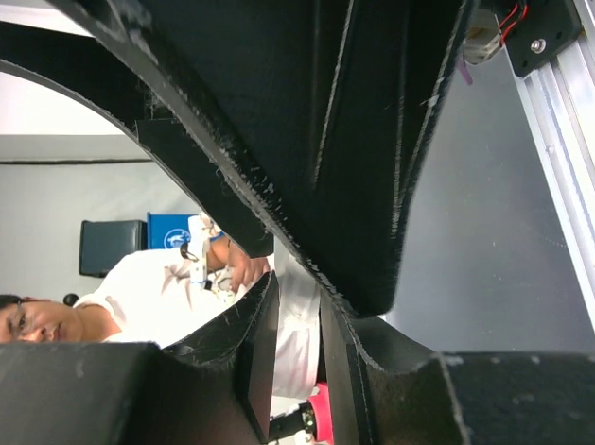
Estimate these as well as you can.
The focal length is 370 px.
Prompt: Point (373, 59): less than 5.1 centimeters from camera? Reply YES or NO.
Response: NO

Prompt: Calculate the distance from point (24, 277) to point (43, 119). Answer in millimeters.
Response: About 670 millimeters apart.

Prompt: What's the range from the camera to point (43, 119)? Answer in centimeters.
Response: I'd estimate 153.0 centimeters.

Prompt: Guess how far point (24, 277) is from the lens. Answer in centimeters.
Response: I'd estimate 158.1 centimeters.

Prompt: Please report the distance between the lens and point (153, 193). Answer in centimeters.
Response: I'd estimate 178.4 centimeters.

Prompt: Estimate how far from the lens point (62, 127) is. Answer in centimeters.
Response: 153.6 centimeters or so.

